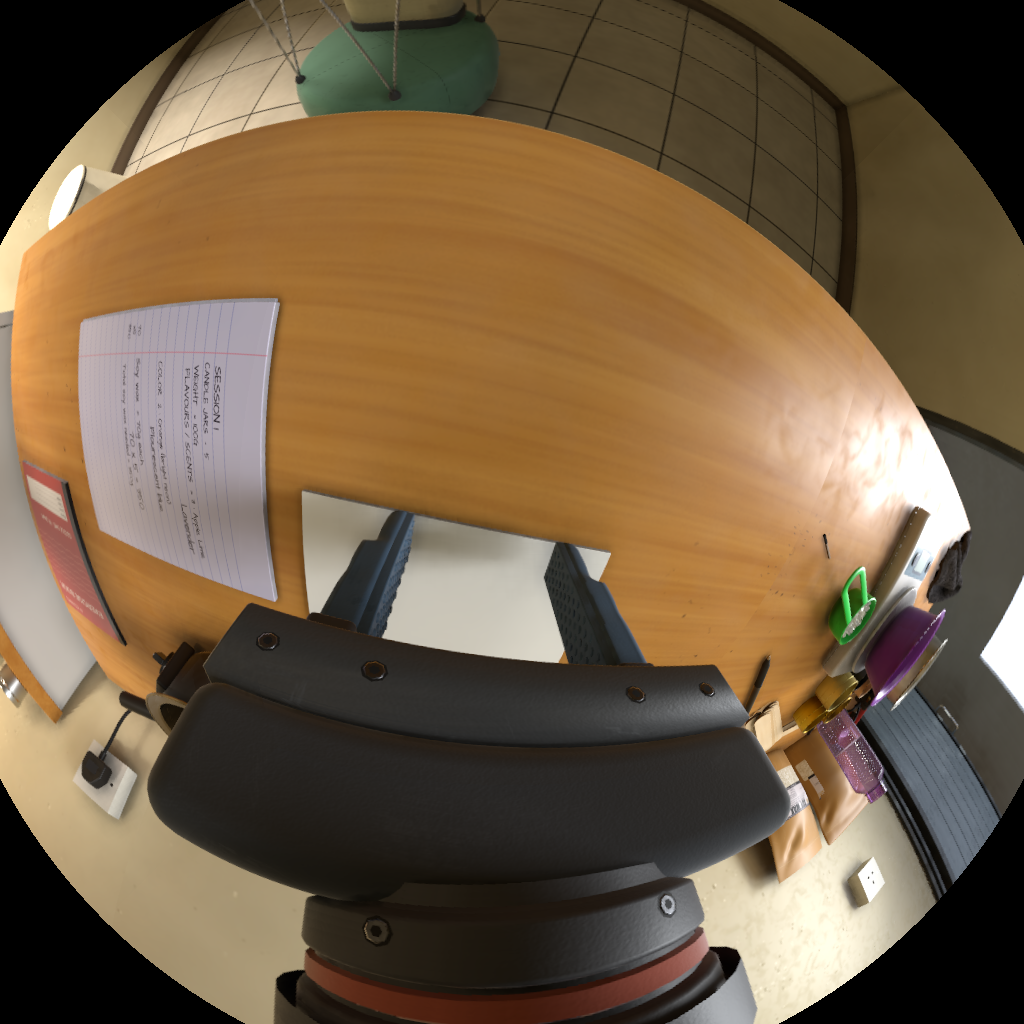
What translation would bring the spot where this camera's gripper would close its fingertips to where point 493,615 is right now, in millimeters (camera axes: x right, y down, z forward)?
(3, 42, 36)

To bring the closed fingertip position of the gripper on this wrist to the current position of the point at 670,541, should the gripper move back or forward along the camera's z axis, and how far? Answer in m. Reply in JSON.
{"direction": "forward", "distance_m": 0.028}

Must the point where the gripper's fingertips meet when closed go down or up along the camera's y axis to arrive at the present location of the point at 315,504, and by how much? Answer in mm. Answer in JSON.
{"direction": "up", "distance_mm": 19}

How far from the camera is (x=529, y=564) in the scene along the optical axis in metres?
0.17

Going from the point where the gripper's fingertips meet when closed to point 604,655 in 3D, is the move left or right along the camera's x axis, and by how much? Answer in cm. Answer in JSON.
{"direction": "right", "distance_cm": 3.9}

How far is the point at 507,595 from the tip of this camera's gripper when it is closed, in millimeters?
44

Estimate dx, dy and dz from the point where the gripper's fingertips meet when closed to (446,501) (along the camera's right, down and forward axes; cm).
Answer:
(-1.7, -2.0, 0.8)

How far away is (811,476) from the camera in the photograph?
0.17m

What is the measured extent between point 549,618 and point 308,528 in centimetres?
14.0

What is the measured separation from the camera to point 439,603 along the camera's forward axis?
0.18 metres

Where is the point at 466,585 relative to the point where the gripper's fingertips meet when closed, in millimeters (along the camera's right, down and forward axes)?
(-11, 23, 26)

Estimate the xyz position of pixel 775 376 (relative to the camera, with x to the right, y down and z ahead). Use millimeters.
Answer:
(143, -74, 141)

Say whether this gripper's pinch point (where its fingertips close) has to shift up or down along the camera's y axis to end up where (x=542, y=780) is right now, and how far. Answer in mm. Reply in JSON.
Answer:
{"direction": "down", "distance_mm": 23}

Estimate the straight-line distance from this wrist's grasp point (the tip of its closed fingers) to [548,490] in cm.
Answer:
4.1

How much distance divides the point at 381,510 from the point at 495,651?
110mm

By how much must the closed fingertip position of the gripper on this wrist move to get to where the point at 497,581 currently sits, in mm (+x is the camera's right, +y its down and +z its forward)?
(6, 20, 26)

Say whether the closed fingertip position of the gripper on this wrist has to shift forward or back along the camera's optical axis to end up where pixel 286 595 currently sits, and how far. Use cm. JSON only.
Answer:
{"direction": "forward", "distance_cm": 2.6}

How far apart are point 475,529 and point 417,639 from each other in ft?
0.27

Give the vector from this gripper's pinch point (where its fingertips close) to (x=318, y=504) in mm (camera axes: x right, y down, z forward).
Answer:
(-81, -19, 0)

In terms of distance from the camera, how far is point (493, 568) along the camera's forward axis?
0.17 meters
